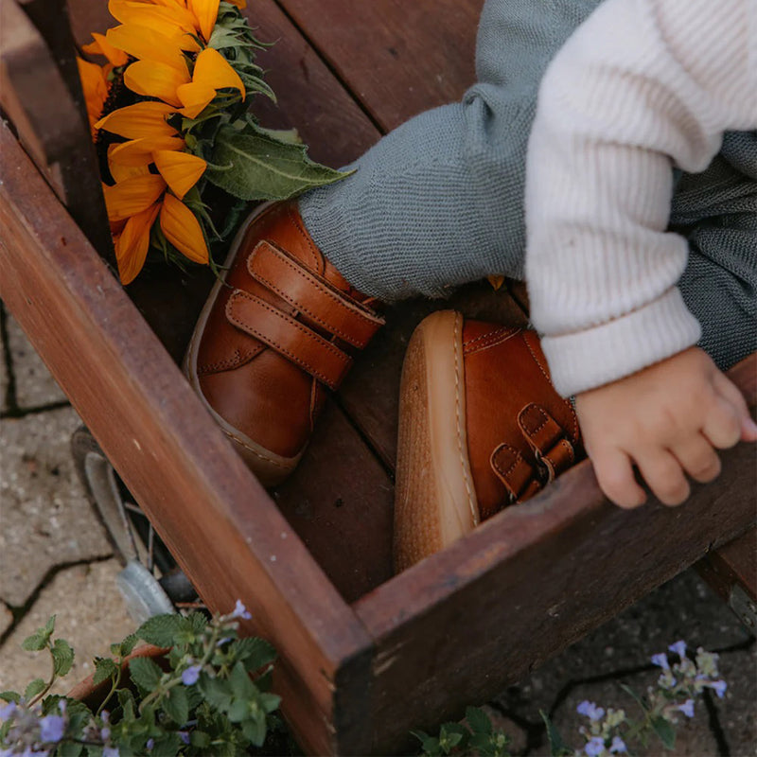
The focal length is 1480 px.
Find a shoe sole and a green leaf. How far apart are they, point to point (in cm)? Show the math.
Shoe sole: at (241, 441), depth ≈ 67.8 cm
Green leaf: at (263, 166), depth ≈ 68.3 cm
Difference in the image plane ≈ 12.7 cm
Depth difference = 68.3 − 67.8 = 0.5 cm
Straight-line distance = √(difference in the image plane² + depth difference²) = √(12.7² + 0.5²) = 12.7 cm
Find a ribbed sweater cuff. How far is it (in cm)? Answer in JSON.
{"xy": [621, 344], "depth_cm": 57.9}
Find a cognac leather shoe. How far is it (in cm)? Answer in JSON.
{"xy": [275, 341], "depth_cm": 69.1}
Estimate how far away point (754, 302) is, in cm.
66.7
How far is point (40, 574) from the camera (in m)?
0.852
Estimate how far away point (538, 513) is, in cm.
53.7
